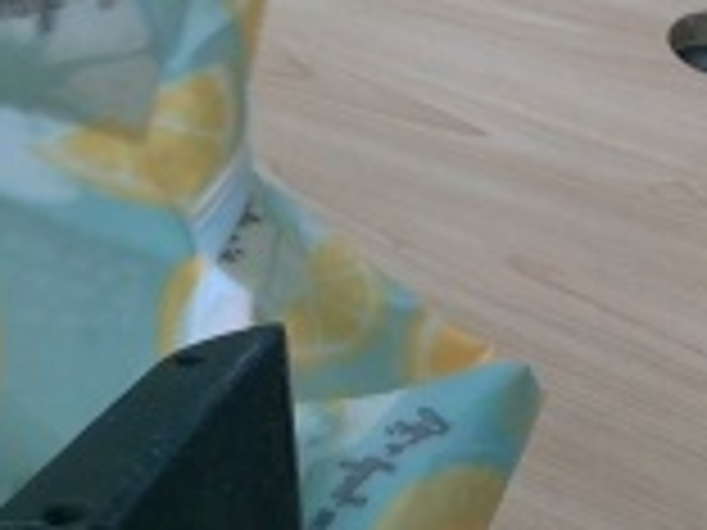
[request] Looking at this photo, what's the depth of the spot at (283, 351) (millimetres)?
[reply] It's 101 mm away.
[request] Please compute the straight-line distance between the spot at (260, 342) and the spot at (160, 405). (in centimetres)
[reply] Around 1.5 cm, point to point.
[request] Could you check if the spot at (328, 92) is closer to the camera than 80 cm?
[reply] yes
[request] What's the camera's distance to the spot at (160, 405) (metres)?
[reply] Roughly 0.085 m.
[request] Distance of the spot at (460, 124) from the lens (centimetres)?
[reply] The spot at (460, 124) sits about 35.9 cm away.
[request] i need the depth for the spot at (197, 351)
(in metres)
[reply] It's 0.098 m away.
